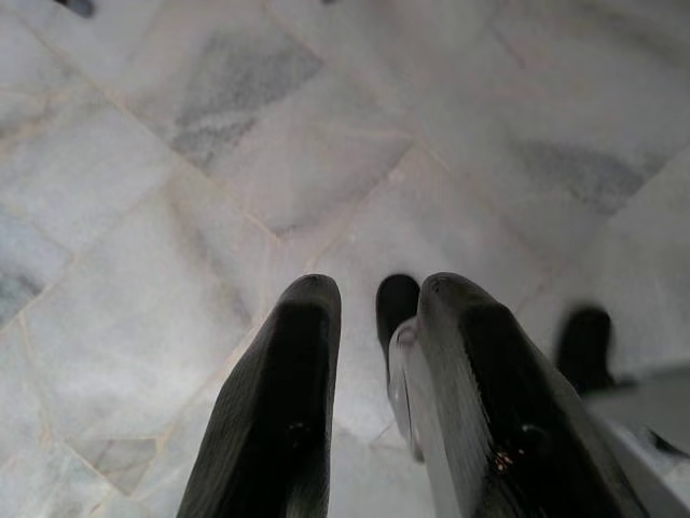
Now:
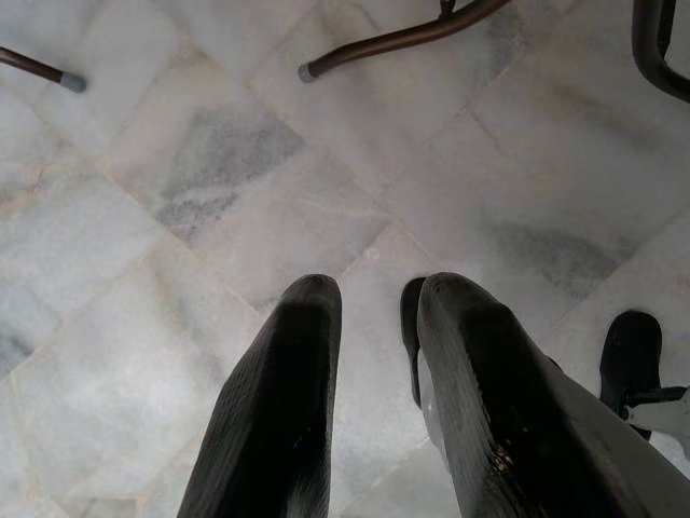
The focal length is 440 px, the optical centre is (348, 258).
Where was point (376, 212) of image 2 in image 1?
[400, 133]
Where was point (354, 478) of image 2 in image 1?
[383, 406]
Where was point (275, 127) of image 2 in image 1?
[293, 50]
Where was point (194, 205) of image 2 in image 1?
[211, 132]
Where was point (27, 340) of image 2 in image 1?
[36, 278]
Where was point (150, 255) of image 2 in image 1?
[165, 184]
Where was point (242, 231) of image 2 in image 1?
[261, 157]
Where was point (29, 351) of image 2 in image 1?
[38, 289]
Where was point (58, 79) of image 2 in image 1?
[64, 1]
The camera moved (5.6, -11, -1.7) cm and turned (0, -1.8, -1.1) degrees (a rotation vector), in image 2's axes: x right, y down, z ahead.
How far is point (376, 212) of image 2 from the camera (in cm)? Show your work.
Same point in image 1: (400, 133)
Lens distortion: small
Corrected for the turn = (400, 133) rotated by (0, 1.8, 1.1) degrees = (416, 134)
Parallax in y = 134 − 212 = -78 px
Pixels from centre = 134 − 258 = -124 px
Depth = (focal length × move down − pixels from centre × move ahead) / parallax = (440 × (-11) − (-124) × (-1.7)) / (-78) = (-4840 − 210.8) / (-78) = -5050.8 / (-78) = 64.8 cm
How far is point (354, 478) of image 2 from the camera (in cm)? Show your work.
Same point in image 1: (383, 406)
Lens distortion: small
Corrected for the turn = (383, 406) rotated by (0, 1.8, 1.1) degrees = (394, 407)
Parallax in y = 407 − 478 = -71 px
Pixels from centre = 407 − 258 = 149 px
Depth = (focal length × move down − pixels from centre × move ahead) / parallax = (440 × (-11) − 149 × (-1.7)) / (-71) = (-4840 − (-253.3)) / (-71) = -4586.7 / (-71) = 64.6 cm
